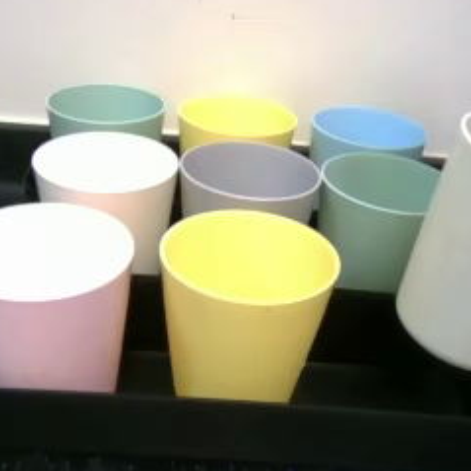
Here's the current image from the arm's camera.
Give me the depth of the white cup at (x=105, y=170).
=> 35.5 centimeters
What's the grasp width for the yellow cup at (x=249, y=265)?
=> 6.4 centimeters
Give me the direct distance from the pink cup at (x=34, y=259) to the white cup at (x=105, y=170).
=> 8.5 centimeters
